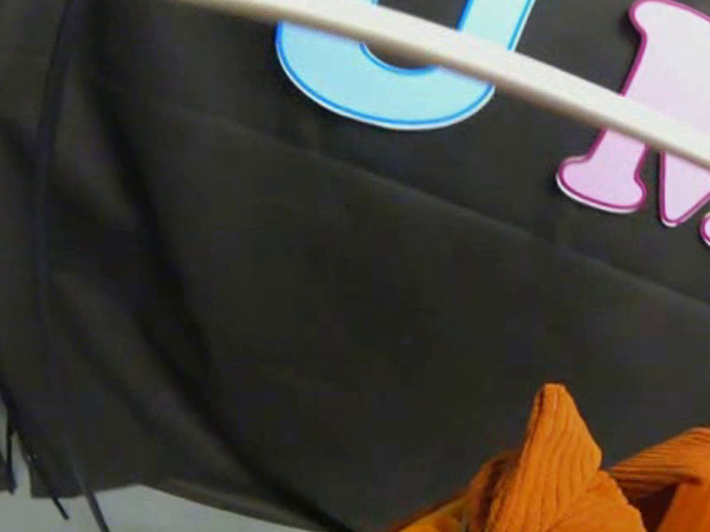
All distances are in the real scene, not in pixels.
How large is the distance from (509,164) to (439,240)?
0.414ft

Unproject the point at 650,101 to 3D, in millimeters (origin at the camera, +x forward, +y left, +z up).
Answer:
(526, -334, 222)

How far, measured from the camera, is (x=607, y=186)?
0.534m

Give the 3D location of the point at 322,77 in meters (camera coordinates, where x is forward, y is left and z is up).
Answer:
(0.565, 0.046, 0.234)

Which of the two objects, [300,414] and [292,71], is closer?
[292,71]

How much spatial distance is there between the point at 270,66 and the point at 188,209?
229 millimetres

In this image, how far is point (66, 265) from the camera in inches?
29.94

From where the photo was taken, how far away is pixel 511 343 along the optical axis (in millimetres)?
632

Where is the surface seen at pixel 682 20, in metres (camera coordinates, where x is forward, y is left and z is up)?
(0.477, -0.362, 0.333)

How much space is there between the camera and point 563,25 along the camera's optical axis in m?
0.518

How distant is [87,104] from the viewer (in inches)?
25.84

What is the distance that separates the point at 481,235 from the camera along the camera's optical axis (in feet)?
1.937

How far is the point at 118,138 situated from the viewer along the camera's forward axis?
66.3 centimetres

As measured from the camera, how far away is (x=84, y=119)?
2.182 feet

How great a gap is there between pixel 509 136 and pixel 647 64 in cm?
19.9

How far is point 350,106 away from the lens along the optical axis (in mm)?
568

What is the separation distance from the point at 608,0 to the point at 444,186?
31.7 cm

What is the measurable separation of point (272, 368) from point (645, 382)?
0.501 m

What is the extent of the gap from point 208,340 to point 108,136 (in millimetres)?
345

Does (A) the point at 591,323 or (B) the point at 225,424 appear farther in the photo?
(B) the point at 225,424
